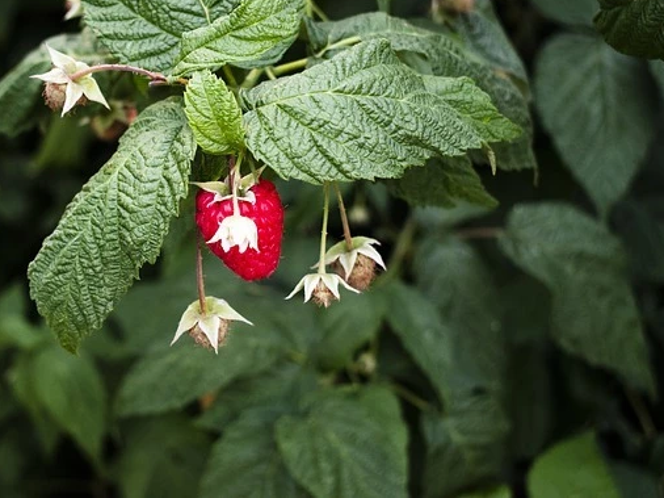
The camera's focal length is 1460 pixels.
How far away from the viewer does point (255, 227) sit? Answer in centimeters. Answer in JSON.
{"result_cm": 31.7}

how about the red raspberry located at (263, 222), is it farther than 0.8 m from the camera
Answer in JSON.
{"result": false}

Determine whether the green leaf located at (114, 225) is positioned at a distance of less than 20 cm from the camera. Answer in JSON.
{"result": false}

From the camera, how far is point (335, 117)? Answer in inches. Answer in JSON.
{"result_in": 12.6}

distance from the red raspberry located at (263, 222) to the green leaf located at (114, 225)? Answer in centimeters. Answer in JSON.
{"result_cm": 3.3}

